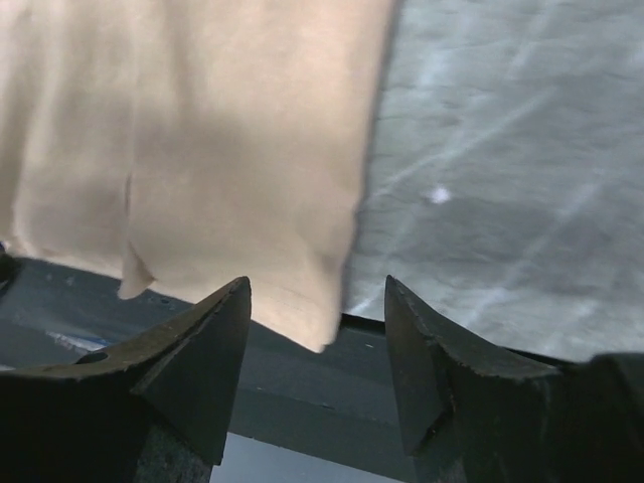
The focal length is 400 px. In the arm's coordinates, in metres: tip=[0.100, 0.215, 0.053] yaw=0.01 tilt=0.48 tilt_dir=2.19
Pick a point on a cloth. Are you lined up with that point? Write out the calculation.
Cloth: pixel (184, 138)
Where the gripper would land: (347, 236)
Gap right in the picture ≈ -0.080 m
Gap up in the picture ≈ 0.042 m
Picture right, in the arm's axes = (cos(yaw), sin(yaw)) = (cos(0.01), sin(0.01)) = (1.000, 0.010)
Picture up, in the arm's axes = (-sin(yaw), cos(yaw)) = (-0.010, 1.000)
Move = gap right × picture right + gap up × picture up = -0.080 × (1.000, 0.010) + 0.042 × (-0.010, 1.000) = (-0.080, 0.041) m
Target = tip + move = (0.100, 0.215) + (-0.080, 0.041) = (0.020, 0.256) m
Distance to move = √((-0.080)² + 0.041²) = 0.090 m
Lined up (within 0.02 m)? 0.090 ≥ 0.02, so no
